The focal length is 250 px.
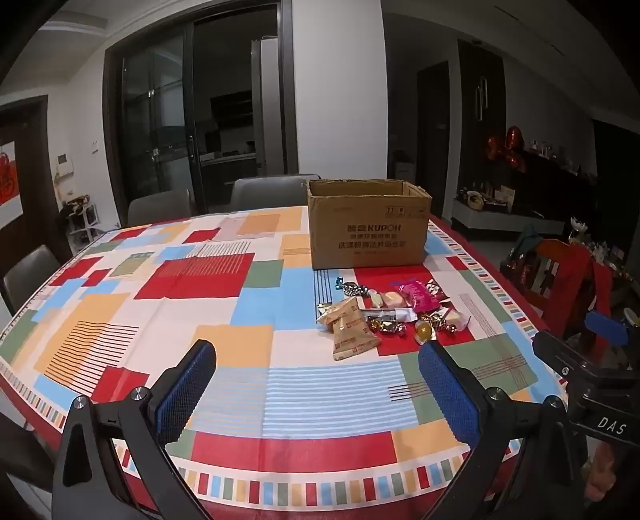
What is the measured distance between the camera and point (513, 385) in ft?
0.732

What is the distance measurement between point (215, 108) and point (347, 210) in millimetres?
3720

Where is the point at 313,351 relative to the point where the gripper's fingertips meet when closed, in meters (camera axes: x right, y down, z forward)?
(-0.005, 0.071, 0.184)

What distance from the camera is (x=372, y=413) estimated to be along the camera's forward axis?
232 millimetres

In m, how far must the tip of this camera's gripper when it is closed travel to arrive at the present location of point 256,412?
0.174

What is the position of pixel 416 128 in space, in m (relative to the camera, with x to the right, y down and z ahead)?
(1.495, -2.169, 3.036)

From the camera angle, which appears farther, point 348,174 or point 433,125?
point 433,125

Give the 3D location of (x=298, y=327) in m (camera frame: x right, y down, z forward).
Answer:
(-0.028, 0.081, 0.355)

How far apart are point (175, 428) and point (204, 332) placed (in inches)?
12.27

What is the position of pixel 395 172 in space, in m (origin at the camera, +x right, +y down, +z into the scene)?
(1.191, -1.511, 3.377)

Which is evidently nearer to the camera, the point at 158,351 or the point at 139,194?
the point at 158,351

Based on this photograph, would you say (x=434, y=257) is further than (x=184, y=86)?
No

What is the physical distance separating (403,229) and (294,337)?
11.05 inches

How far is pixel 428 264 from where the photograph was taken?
0.497 metres

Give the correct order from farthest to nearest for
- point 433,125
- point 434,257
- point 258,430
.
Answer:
point 433,125 → point 434,257 → point 258,430

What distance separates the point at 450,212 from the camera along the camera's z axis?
8.257ft

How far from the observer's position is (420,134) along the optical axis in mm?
2978

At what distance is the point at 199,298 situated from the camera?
1.372 feet

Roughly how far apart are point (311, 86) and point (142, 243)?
4.271 feet

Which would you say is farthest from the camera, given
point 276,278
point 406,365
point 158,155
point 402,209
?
point 158,155

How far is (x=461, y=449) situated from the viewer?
0.573ft

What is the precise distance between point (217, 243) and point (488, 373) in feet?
2.175

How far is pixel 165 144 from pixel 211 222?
1257 mm

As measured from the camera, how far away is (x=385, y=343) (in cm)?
32.0

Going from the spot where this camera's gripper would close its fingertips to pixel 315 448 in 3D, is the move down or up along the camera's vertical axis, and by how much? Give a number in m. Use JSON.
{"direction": "down", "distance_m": 0.141}

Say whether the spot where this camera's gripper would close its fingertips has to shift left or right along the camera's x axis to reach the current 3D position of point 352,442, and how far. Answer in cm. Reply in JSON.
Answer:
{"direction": "right", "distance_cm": 3.6}

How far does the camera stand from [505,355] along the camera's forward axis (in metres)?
0.268
